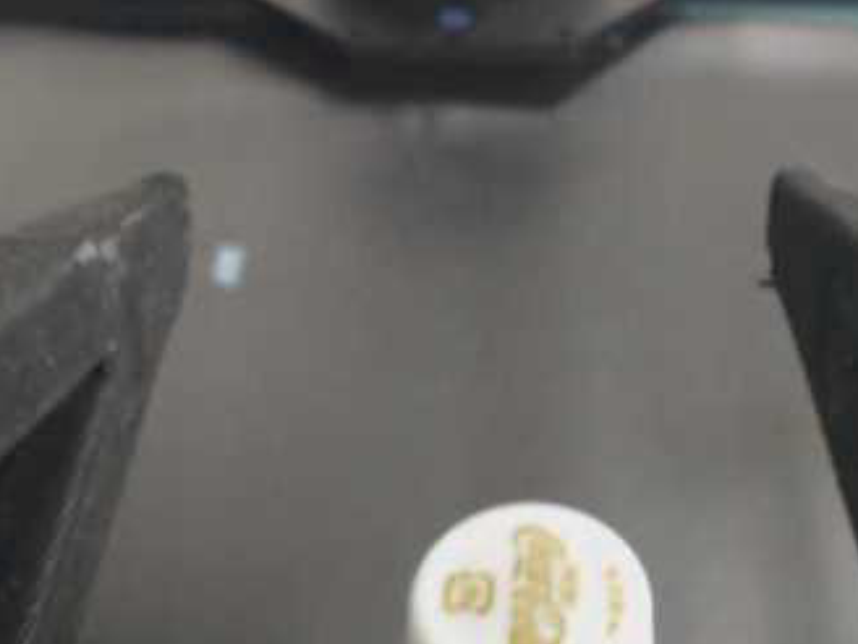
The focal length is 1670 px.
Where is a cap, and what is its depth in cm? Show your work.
Location: (529, 603)
Endpoints: (408, 605), (652, 611)
Size in pixels = √((652 - 408)² + (611 - 605)²) = 244 px
Physical size ≈ 2.6 cm
Distance = focal length × physical size / size in pixels = 1670 × 2.6 / 244 = 17.8 cm
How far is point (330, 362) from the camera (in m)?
0.46
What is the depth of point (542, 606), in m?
0.17
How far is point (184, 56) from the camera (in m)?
0.60
